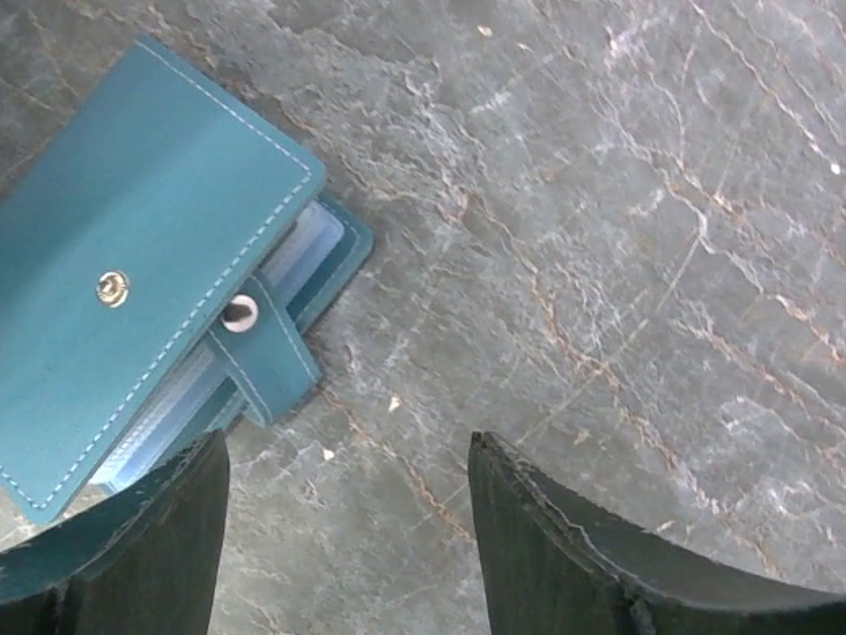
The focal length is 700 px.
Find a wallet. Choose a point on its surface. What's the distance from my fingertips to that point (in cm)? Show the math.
Where the fingertips would meet: pixel (347, 446), depth ≈ 15.0 cm
Wallet: pixel (143, 279), depth ≈ 16.1 cm
Ahead = object depth − fingertip depth = 16.1 − 15.0 = 1.1 cm
Right of the fingertips ≈ -4.7 cm
Down from the fingertips ≈ -3.7 cm
Total distance = √(ahead² + right² + down²) = √(1.1² + (-4.7)² + (-3.7)²) = 6.1 cm
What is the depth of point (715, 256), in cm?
21.0
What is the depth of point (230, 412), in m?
0.196
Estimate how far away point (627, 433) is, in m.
0.213
